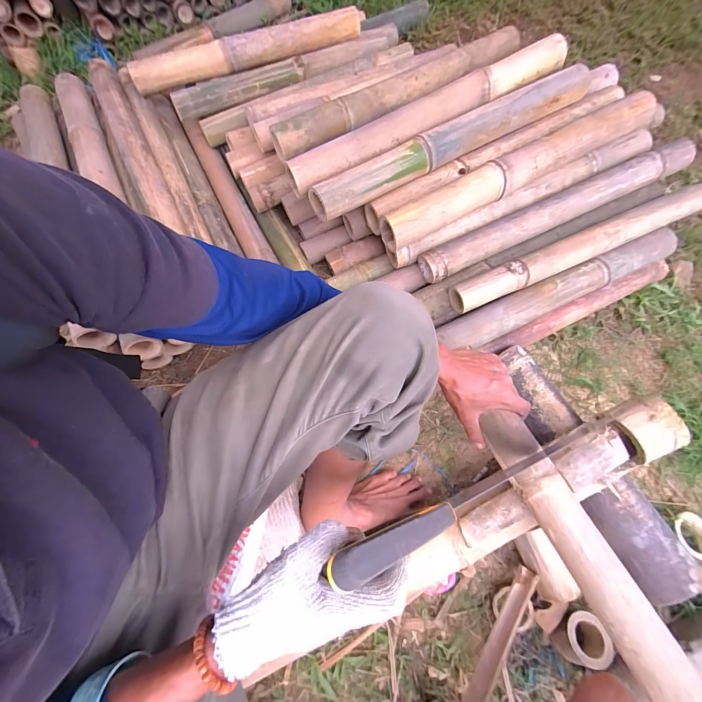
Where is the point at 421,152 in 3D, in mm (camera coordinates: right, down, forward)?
(127, -357, 595)

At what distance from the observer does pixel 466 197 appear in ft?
1.95

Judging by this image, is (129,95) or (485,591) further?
(129,95)

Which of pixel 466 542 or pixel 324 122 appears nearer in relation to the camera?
pixel 466 542

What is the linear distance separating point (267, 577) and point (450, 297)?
53.0 cm

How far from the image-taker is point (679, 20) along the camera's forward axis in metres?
1.07

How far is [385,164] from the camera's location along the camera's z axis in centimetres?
58.5

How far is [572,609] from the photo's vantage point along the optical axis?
0.54m

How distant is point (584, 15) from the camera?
109.0 centimetres

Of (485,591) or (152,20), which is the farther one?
(152,20)

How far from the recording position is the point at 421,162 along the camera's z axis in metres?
0.60

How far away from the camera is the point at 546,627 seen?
1.755 ft

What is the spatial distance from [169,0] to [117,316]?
1.54m

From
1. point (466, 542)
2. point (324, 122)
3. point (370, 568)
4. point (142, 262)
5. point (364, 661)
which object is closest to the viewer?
point (142, 262)

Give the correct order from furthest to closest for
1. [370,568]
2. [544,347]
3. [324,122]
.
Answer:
[544,347], [324,122], [370,568]

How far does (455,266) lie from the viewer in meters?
0.64

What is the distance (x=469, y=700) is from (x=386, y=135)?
93.2cm

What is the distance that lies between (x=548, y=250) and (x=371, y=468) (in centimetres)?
54.1

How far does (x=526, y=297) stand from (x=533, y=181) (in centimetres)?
23.7

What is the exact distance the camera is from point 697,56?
3.387ft

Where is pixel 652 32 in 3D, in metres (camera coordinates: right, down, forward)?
(0.967, -1.021, 1.061)

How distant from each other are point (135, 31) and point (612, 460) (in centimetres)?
177.4

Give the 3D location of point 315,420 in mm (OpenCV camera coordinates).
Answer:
(-34, 68, 323)
